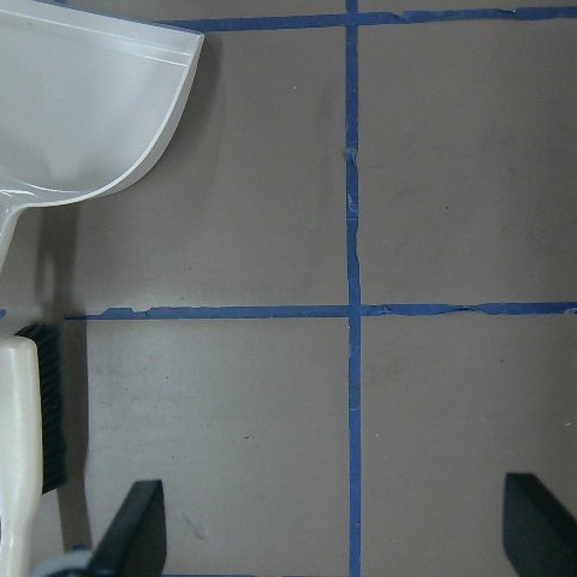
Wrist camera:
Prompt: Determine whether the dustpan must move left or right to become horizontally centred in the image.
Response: right

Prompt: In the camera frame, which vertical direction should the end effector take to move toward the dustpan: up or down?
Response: up

